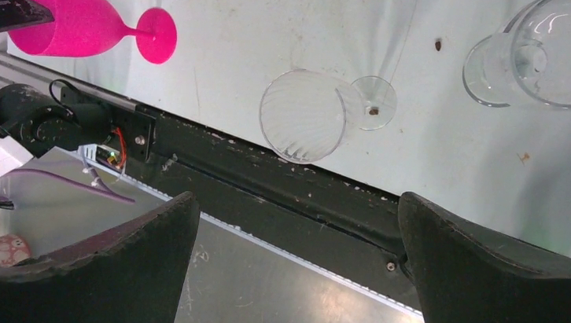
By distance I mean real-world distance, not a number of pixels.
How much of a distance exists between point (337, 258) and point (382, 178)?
118mm

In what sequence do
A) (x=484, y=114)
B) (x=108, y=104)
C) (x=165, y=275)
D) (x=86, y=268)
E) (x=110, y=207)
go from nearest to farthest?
(x=86, y=268) < (x=165, y=275) < (x=484, y=114) < (x=108, y=104) < (x=110, y=207)

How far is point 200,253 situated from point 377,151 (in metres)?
0.309

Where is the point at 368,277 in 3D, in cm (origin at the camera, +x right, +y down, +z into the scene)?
(10.1, 14.1, 40.8)

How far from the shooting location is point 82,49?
361 mm

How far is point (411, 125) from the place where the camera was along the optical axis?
36.1 cm

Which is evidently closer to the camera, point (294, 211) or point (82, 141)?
point (294, 211)

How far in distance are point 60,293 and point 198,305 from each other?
1.710 feet

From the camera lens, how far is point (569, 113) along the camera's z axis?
0.301 meters

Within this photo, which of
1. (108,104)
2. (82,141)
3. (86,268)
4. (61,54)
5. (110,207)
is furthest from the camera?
(110,207)

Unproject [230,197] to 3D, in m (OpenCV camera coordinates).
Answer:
(-0.075, 0.050, 0.472)

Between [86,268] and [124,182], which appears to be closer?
[86,268]

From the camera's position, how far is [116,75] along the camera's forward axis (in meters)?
0.526

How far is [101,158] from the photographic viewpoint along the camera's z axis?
574 millimetres

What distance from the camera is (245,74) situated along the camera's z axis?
434 millimetres

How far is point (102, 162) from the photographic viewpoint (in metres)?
0.574

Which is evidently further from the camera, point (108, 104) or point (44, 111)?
point (108, 104)

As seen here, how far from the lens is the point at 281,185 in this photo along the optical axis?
439 mm

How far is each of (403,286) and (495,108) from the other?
0.729 feet

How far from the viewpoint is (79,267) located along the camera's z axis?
0.245 ft

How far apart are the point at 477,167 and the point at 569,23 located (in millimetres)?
236

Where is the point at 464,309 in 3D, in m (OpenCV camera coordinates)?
(0.048, 0.040, 0.089)
